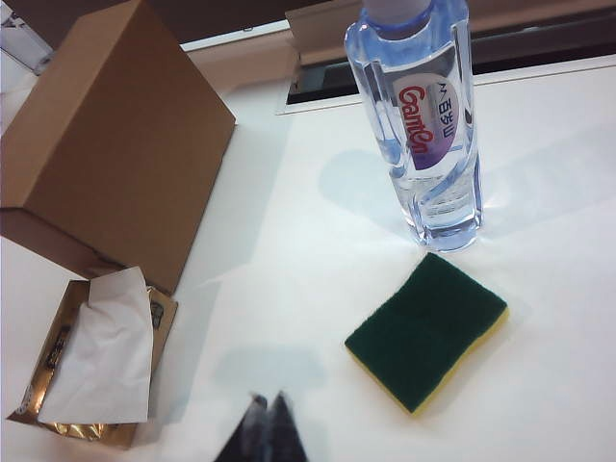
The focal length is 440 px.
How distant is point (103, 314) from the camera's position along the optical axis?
1.267ft

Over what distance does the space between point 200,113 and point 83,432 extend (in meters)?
0.325

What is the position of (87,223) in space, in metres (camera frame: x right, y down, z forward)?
(-0.184, -0.005, 0.358)

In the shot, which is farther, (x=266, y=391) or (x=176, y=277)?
(x=176, y=277)

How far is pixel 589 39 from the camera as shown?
425mm

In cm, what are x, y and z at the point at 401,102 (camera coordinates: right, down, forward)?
(4.6, -6.6, 22.9)

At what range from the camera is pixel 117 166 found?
1.259 feet

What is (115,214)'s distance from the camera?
383 millimetres

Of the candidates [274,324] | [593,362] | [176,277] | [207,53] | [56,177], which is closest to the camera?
[593,362]

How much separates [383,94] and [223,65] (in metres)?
0.458

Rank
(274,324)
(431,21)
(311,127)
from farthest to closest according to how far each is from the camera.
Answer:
(311,127) > (274,324) > (431,21)

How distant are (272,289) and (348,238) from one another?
0.087m

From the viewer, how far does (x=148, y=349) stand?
1.232 ft

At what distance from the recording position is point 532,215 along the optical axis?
0.361m

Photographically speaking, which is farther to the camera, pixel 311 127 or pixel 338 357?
pixel 311 127

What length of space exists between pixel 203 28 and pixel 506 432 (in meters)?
0.597

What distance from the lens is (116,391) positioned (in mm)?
357

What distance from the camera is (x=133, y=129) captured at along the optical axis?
15.70 inches

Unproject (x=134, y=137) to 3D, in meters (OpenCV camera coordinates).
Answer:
(-0.163, -0.084, 0.399)

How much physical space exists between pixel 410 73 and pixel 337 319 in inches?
8.83

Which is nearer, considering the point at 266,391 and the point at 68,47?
the point at 266,391

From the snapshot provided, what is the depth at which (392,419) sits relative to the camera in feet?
1.057

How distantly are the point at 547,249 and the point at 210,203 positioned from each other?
34.1 centimetres
